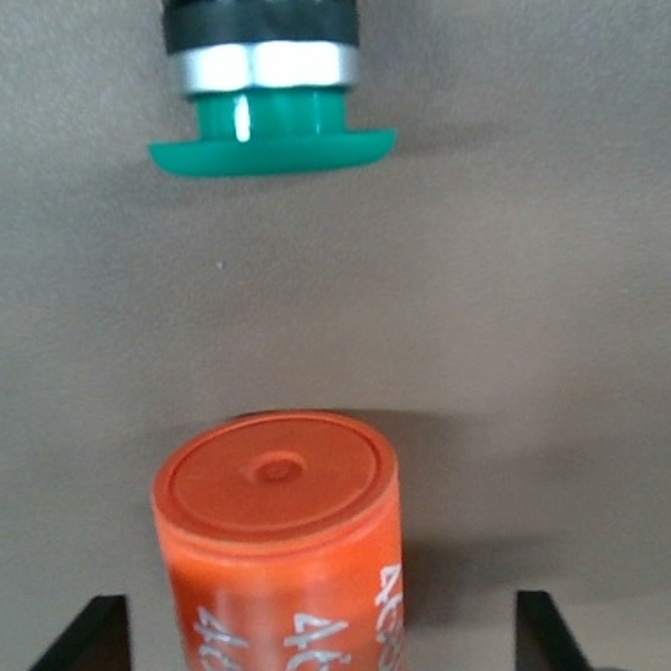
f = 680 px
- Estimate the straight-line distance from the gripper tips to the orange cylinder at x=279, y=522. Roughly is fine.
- 6 cm.
